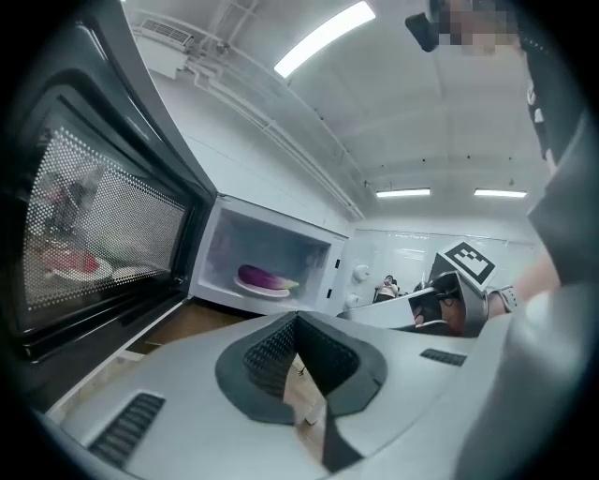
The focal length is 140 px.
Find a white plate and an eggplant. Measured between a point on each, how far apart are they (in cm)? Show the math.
White plate: at (273, 293), depth ≈ 32.5 cm
Eggplant: at (253, 276), depth ≈ 34.4 cm
Difference in the image plane ≈ 6.8 cm
Depth difference = 34.4 - 32.5 = 1.9 cm
Total distance = √(difference in the image plane² + depth difference²) = √(6.8² + 1.9²) = 7.1 cm
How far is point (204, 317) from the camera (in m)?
0.226
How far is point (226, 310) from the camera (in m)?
0.284
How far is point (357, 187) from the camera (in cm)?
367.4
